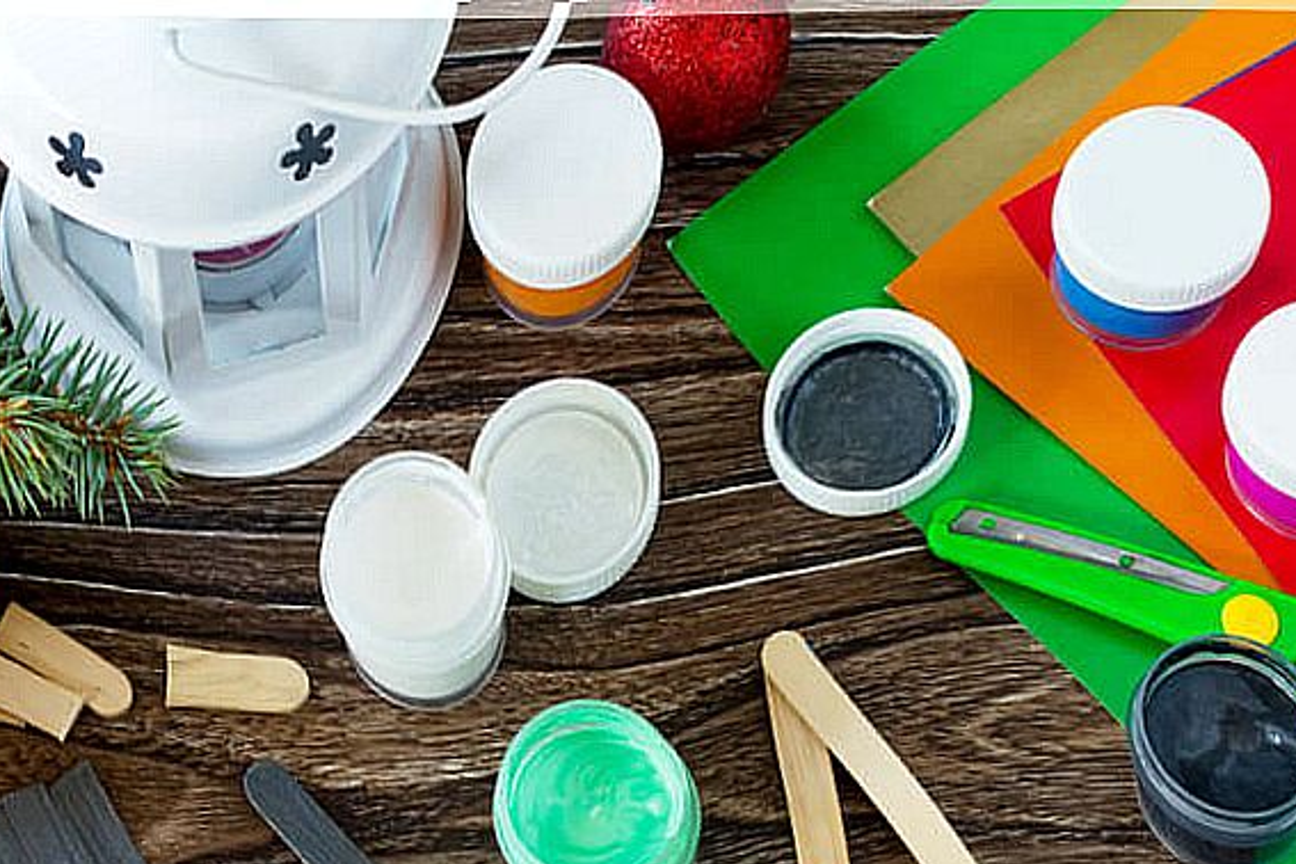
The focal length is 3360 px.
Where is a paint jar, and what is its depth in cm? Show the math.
Pixel: (563, 193)
Endpoints: (538, 325), (586, 67)
Span in the image = √((586 − 538)² + (325 − 67)²) = 262 px
Actual span ≈ 5.0 cm
Distance = focal length × actual span / span in the image = 3360 × 5.0 / 262 = 64.1 cm
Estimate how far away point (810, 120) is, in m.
0.679
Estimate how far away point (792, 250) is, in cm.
66.9
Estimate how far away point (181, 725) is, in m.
0.640
